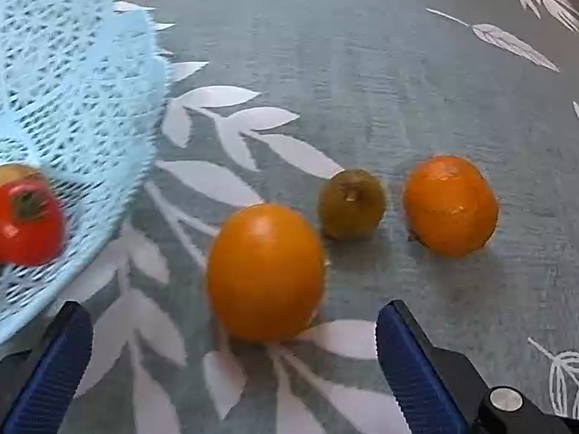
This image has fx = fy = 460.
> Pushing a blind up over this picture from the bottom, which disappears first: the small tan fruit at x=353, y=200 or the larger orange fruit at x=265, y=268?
the larger orange fruit
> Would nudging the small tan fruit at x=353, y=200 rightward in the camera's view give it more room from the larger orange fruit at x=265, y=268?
yes
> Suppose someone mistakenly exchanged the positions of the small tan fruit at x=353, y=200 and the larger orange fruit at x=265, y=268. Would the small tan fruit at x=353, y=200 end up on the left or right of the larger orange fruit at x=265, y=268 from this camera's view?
left
